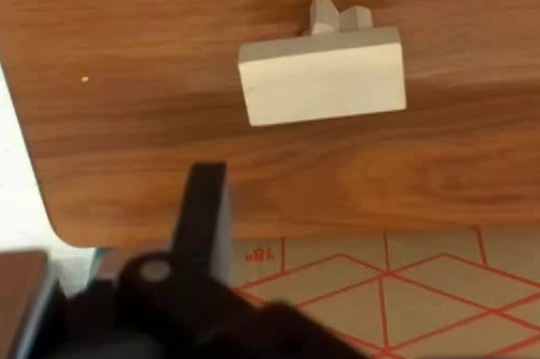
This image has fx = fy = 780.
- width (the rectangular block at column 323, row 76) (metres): 0.03
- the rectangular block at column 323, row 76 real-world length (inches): 2
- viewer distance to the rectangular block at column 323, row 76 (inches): 11
